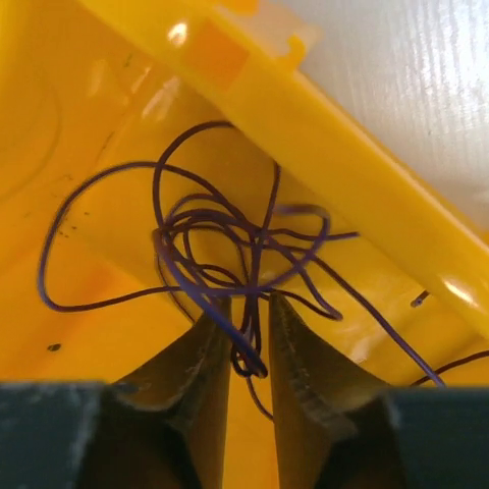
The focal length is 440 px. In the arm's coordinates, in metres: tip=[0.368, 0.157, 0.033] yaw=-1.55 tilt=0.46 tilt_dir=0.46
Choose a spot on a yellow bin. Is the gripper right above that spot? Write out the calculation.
Yellow bin: pixel (38, 76)
Where the gripper would land: (247, 287)
Gap right in the image ~ -0.023 m
Gap up in the image ~ 0.076 m
Image right, in the arm's axes = (cos(yaw), sin(yaw)) = (cos(-1.55), sin(-1.55)) = (0.021, -1.000)
Image up, in the arm's axes = (-sin(yaw), cos(yaw)) = (1.000, 0.021)
Move = gap right * image right + gap up * image up = -0.023 * (0.021, -1.000) + 0.076 * (1.000, 0.021) = (0.076, 0.025) m
New position = tip + move = (0.368, 0.157) + (0.076, 0.025) = (0.444, 0.182) m
Distance to move = sqrt(0.076**2 + 0.025**2) = 0.080 m
Lined up (within 0.02 m)? 0.080 >= 0.02, so no
